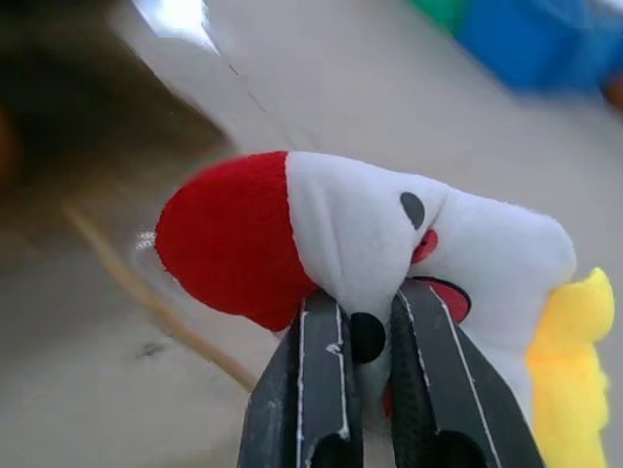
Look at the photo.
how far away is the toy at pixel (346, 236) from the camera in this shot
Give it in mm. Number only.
87
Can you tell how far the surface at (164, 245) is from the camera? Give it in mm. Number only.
103
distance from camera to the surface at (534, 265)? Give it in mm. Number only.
104
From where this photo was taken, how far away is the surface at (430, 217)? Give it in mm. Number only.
97
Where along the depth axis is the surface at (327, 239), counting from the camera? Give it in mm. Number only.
87
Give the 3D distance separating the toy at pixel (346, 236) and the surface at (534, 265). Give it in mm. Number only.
48
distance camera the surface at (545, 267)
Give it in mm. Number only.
106
